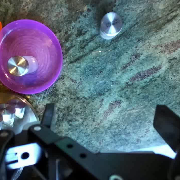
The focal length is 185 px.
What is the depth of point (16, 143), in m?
0.110
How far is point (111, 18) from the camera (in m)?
0.403
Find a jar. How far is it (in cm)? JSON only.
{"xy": [18, 66], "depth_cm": 40.1}
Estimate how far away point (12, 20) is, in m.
0.479
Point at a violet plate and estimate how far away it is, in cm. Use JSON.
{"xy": [47, 76], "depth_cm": 48.6}
